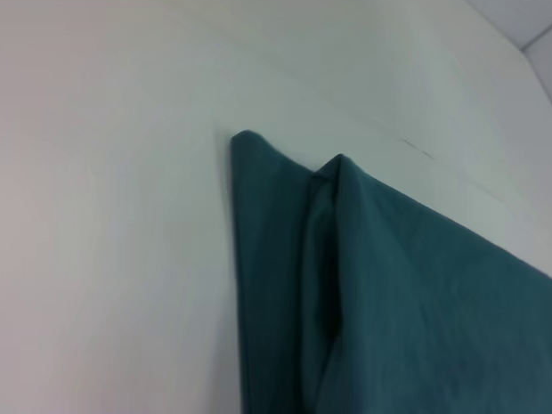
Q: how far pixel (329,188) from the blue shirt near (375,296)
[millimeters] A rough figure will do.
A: 77 millimeters
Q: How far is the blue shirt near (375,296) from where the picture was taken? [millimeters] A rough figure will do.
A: 304 millimeters
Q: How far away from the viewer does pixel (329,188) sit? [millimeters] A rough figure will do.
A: 345 millimeters
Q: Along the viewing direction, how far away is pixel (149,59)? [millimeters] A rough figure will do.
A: 340 millimeters
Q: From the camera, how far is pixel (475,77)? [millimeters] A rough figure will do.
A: 837 millimeters
